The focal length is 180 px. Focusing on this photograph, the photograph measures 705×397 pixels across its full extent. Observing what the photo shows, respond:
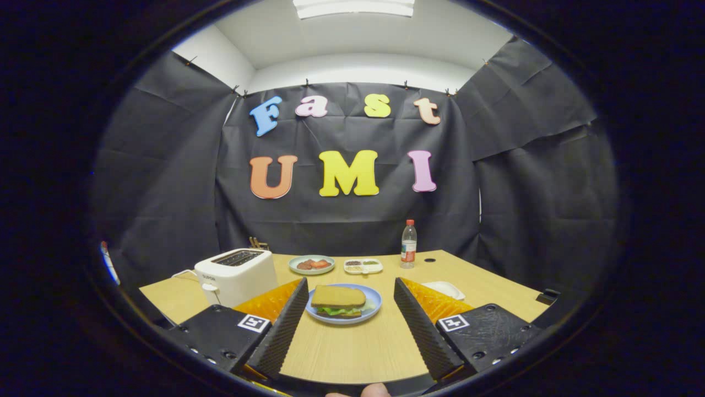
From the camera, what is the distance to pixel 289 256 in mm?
856

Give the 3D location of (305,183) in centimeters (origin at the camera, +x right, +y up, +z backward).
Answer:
(-31.0, 13.2, -103.0)

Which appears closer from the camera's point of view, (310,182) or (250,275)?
(250,275)

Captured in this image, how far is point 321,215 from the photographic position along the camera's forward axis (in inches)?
40.16

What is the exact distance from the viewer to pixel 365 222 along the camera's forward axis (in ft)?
3.376

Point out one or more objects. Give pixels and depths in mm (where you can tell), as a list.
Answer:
- brown bread slice (337, 296): 365 mm
- blue plate (372, 315): 318 mm
- pale green plate (312, 264): 699 mm
- plastic water bottle (408, 245)
- white tray (444, 288): 417 mm
- small white divided dish (363, 266): 698 mm

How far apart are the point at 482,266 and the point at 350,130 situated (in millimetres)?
1372

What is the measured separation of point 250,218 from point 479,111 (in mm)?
1718

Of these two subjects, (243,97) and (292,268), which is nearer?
(292,268)

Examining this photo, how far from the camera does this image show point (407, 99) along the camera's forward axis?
3.525 feet

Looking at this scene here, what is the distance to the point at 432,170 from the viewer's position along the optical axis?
105.3cm

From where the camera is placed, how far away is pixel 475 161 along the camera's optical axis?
1.008 meters

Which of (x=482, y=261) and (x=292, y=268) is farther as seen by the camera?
(x=482, y=261)

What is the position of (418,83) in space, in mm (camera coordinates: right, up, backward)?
(499, 1121, -1063)

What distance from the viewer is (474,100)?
834mm

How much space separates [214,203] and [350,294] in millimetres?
1048

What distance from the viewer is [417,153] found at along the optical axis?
3.467 ft

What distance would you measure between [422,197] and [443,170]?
10.49 inches
